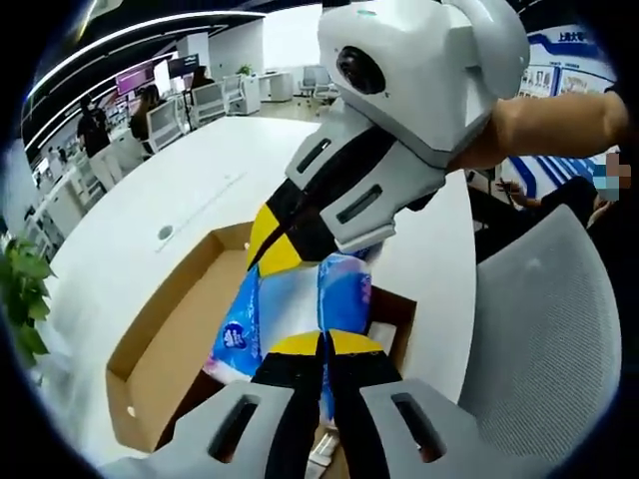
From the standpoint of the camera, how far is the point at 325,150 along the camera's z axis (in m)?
0.11

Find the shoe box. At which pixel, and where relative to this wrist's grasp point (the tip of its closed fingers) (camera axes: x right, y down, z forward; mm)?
[170,348], offset (-189, 86, 55)

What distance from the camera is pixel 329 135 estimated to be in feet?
0.37

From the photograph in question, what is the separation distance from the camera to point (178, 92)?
2.19 m

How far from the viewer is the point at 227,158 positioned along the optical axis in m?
0.57

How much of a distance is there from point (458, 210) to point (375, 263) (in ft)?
0.93

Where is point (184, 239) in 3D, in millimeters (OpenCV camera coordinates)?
(-279, 5, 347)

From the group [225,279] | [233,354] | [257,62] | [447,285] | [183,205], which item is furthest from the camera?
[257,62]

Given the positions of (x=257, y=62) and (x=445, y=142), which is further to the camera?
(x=257, y=62)

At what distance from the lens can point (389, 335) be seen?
0.625 ft

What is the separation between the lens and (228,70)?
4.09m

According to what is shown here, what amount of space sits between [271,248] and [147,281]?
34.4 cm

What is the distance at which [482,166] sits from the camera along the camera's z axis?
97 mm

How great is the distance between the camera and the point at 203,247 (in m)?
0.29

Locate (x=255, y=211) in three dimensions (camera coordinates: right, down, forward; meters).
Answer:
(-0.142, -0.053, 0.404)

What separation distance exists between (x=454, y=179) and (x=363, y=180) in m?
0.59

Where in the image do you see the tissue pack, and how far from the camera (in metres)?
[290,309], 0.124 metres

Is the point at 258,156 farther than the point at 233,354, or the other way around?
the point at 258,156

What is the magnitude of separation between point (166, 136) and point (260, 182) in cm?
233.5
